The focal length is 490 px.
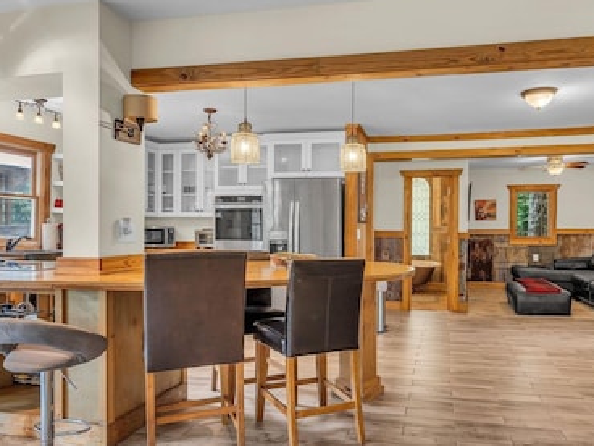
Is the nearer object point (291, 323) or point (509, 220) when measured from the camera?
point (291, 323)

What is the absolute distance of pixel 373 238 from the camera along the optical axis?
6.99 m

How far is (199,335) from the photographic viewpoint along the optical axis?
2.34 meters

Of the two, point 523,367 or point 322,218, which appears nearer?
point 523,367

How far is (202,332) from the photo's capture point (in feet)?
7.69

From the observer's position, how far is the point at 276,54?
3073 mm

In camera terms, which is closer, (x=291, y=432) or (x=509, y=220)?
(x=291, y=432)

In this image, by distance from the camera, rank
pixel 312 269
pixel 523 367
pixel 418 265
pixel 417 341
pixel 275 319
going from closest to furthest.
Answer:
pixel 312 269 < pixel 275 319 < pixel 523 367 < pixel 417 341 < pixel 418 265

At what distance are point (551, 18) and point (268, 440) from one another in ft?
9.15

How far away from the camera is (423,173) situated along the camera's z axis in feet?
23.4

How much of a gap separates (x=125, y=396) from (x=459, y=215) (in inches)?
209

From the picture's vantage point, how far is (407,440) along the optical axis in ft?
8.59

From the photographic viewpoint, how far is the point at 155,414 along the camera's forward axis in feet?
7.88

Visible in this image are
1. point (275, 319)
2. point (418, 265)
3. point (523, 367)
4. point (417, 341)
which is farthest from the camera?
point (418, 265)

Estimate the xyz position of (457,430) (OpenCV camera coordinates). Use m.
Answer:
(0.93, 1.19, 2.73)

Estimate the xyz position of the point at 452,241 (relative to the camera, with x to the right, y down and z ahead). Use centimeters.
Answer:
(222, 27, 678)

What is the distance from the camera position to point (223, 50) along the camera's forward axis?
317cm

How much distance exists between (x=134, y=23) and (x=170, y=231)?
3.91m

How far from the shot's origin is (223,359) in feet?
7.82

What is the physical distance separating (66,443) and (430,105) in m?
3.99

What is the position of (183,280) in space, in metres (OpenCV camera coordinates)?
(-0.51, 0.26, 2.28)

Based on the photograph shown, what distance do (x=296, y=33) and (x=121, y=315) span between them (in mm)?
1948

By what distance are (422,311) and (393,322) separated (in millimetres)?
997
